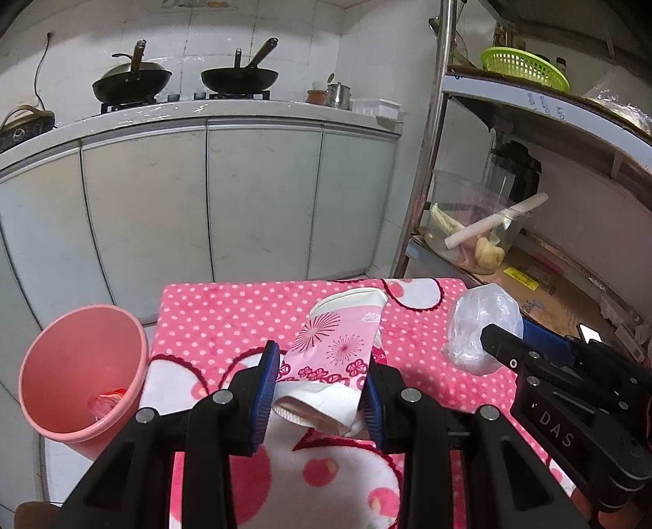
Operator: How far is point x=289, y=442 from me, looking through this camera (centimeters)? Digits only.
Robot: 20.1
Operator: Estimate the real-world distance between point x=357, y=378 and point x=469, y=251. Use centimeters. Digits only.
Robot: 51.9
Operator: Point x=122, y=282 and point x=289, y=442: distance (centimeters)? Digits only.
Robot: 82.2
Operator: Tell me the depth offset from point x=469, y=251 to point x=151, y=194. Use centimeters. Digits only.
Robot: 12.9
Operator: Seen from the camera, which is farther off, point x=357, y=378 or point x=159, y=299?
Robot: point x=159, y=299
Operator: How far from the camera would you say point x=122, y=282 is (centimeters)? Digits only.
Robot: 69.5
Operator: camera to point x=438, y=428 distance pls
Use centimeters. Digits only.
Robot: 5.9
